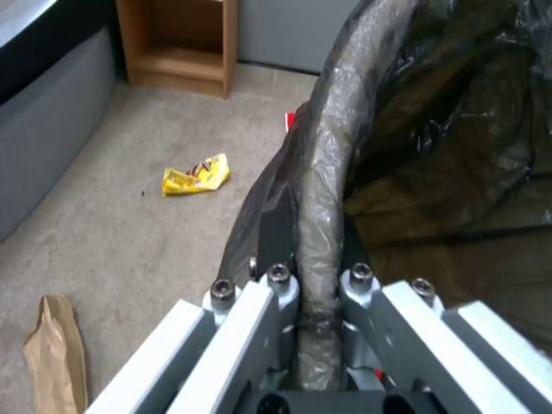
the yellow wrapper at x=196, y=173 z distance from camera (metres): 0.785
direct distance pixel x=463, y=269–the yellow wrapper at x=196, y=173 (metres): 0.680
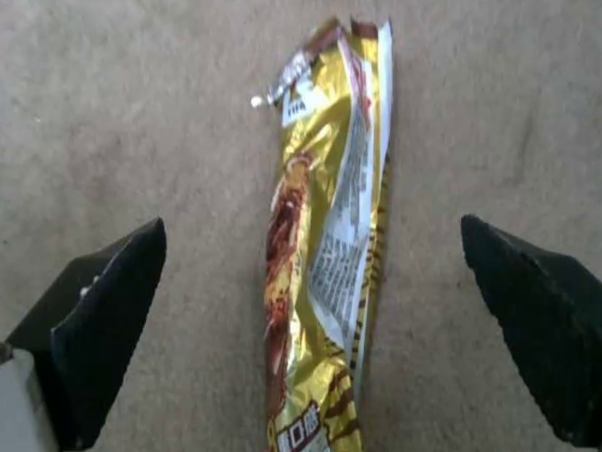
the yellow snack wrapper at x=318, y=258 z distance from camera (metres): 0.139
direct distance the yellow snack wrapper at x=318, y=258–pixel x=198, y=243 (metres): 0.066
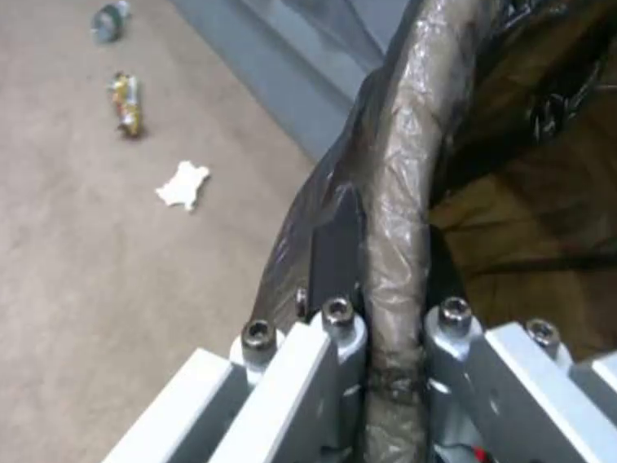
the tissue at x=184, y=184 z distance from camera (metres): 0.820
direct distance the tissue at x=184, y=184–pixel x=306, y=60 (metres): 0.312
